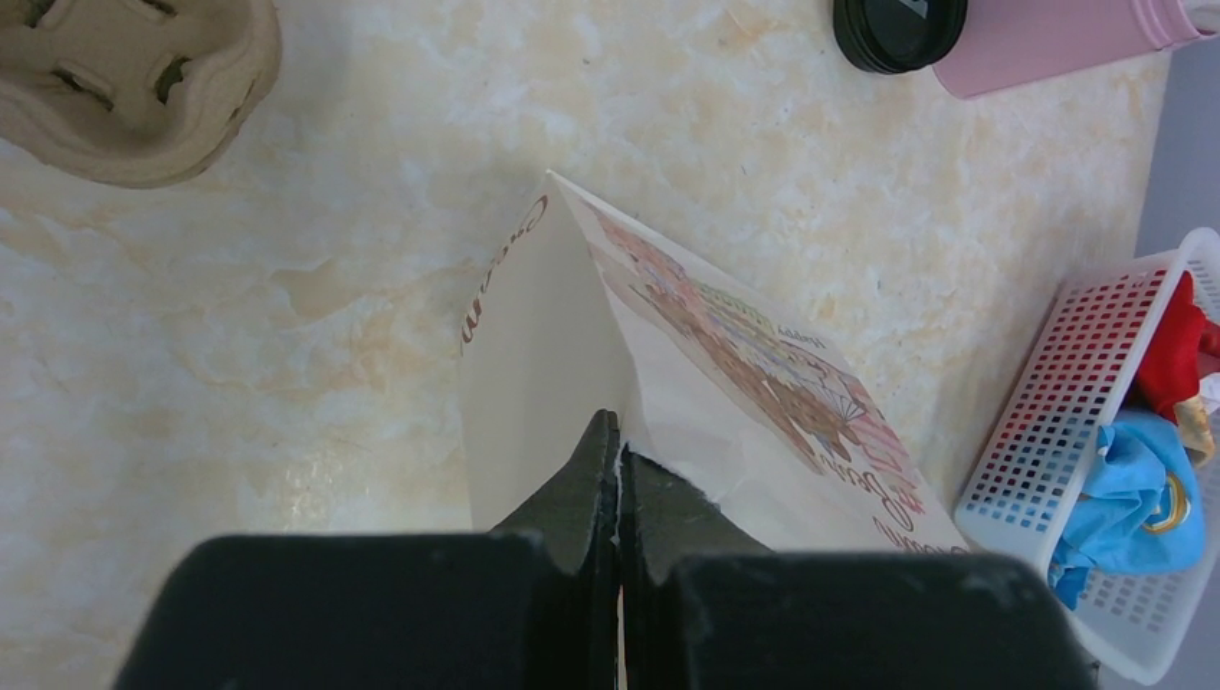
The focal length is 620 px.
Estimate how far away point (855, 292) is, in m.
0.485
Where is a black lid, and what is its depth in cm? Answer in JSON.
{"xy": [895, 35], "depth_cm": 43.9}
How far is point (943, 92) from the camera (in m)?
0.504
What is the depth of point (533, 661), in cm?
3.3
